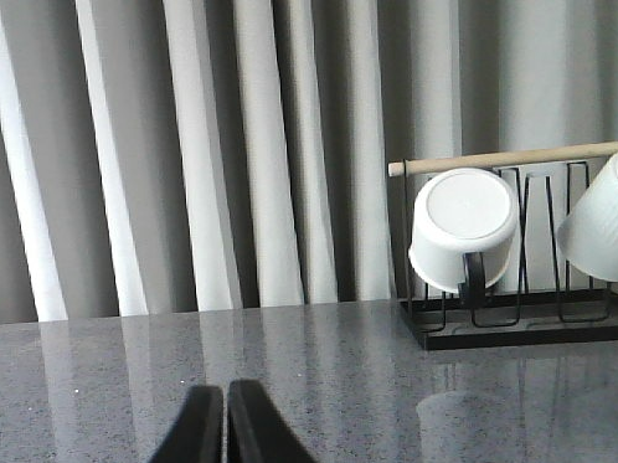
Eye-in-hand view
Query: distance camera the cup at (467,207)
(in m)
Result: About 0.549 meters from the camera.
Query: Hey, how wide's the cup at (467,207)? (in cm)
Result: About 8.6 centimeters across.
